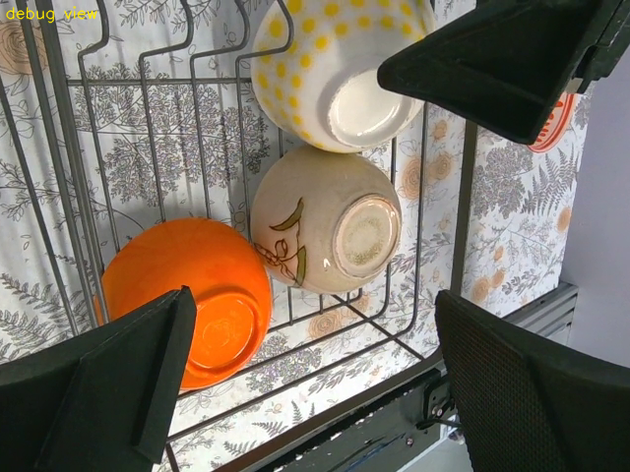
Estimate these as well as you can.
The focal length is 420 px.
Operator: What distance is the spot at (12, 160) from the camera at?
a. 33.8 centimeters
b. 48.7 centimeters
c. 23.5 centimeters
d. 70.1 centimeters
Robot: c.
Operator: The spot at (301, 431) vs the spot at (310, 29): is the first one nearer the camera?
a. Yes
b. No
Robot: b.
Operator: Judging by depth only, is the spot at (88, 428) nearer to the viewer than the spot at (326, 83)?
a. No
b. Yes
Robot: b.
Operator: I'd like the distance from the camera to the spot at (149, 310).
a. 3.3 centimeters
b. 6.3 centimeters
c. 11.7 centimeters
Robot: c.
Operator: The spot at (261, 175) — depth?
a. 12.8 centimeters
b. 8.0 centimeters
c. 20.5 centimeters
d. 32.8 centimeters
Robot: d.
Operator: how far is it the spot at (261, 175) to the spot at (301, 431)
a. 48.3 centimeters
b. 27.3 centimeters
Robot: b.
